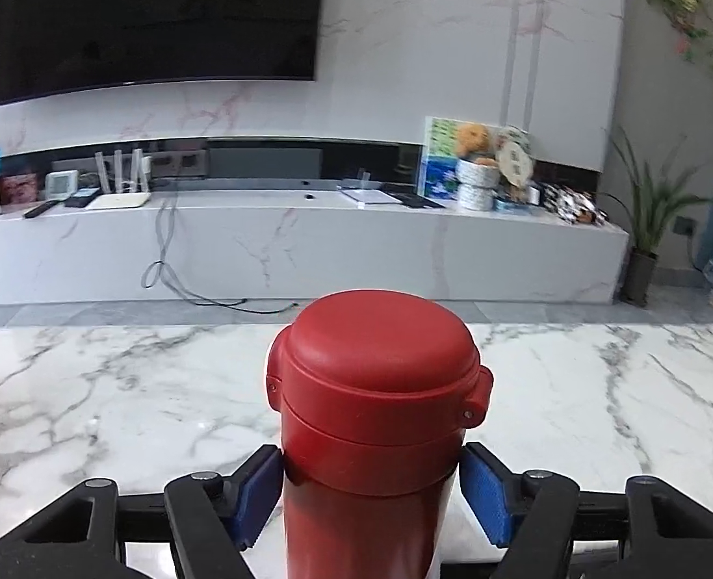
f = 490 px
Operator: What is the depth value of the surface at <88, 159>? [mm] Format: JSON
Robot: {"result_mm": 1528}
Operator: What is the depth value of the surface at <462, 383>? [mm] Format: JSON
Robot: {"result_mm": 123}
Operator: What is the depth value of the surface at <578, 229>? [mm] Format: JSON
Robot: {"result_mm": 1640}
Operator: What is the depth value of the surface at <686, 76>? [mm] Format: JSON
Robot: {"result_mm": 1708}
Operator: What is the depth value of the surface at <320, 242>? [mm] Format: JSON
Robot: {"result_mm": 1523}
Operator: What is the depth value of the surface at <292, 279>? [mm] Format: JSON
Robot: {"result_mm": 1556}
